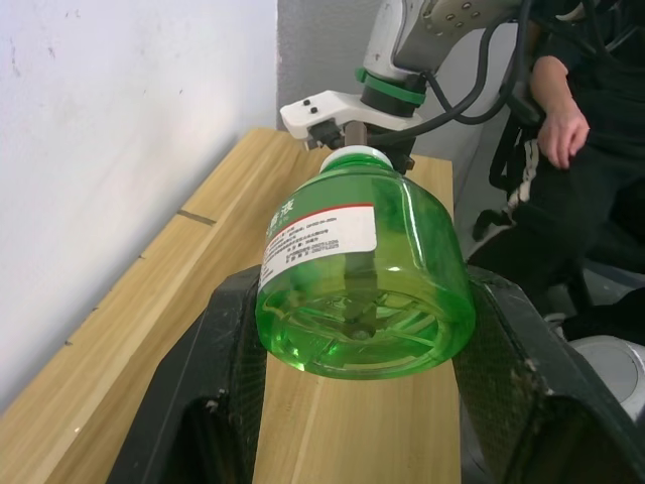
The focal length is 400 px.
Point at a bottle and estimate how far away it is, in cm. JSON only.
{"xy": [328, 274], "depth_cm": 6.6}
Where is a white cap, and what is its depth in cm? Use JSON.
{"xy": [350, 150], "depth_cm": 10.6}
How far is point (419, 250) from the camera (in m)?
0.069
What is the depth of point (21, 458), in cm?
23.7
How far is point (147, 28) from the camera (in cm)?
33.7
